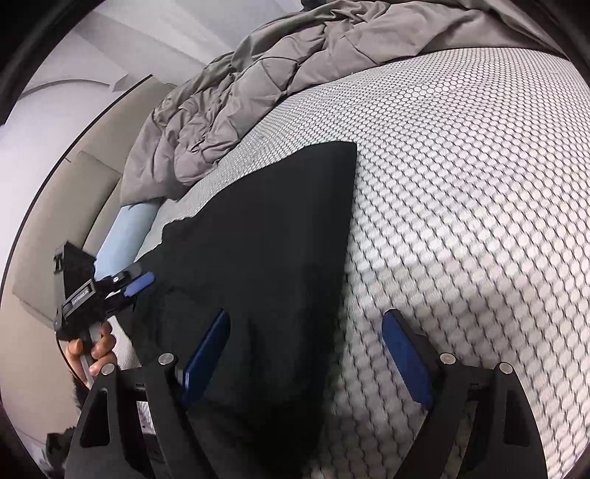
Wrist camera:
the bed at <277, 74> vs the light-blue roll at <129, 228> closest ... The bed
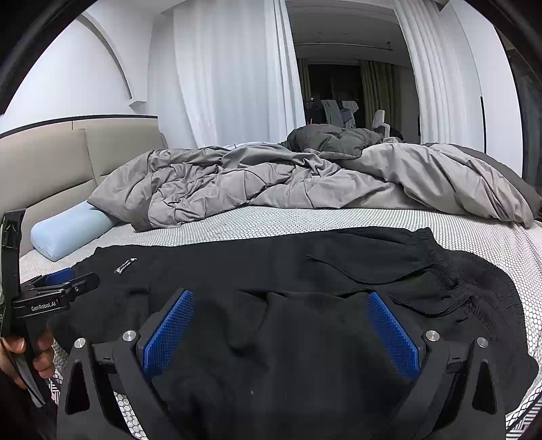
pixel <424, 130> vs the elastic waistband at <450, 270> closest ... The elastic waistband at <450, 270>
